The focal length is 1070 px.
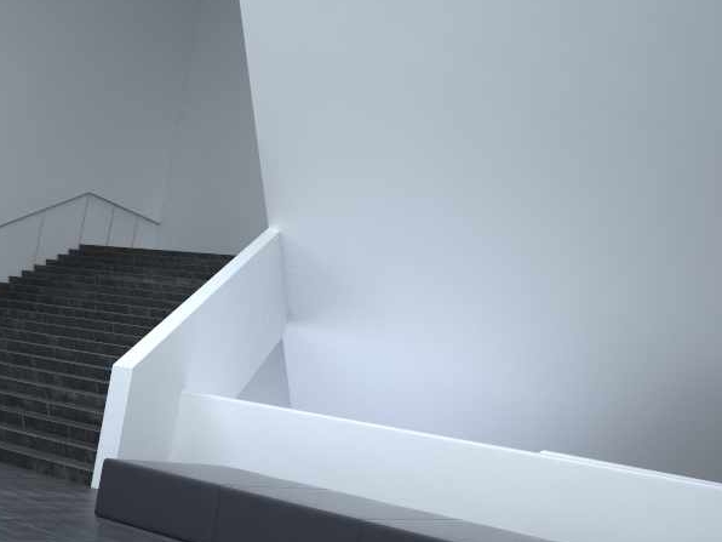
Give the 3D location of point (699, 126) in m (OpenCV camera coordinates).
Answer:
(3.24, -1.39, 10.65)

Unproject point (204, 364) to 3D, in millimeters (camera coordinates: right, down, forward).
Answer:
(-1991, 1185, 13553)

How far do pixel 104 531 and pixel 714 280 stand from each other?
23.3 feet

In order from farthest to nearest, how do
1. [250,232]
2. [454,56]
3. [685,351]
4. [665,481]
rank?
[250,232], [685,351], [454,56], [665,481]

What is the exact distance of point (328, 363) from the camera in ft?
61.0

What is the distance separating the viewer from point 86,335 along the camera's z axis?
1585 cm

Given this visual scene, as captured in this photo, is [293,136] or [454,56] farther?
[293,136]

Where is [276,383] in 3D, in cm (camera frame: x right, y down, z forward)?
(-178, 238, 2270)

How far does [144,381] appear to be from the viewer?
447 inches

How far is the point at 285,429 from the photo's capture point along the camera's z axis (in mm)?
11866

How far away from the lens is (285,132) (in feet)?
49.1

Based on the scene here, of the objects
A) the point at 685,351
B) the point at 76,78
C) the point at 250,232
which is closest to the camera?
the point at 685,351

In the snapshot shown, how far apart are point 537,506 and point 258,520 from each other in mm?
3816

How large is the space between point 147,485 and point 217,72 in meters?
18.6

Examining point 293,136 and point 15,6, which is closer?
point 293,136

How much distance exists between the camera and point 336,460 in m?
11.5

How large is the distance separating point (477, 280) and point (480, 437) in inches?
140

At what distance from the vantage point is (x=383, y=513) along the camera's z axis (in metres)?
7.51

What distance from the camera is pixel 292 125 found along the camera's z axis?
14.8 m

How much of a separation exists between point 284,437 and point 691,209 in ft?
16.1

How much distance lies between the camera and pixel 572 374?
14484mm

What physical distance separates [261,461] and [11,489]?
3.12 m

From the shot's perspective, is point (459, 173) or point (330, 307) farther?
point (330, 307)
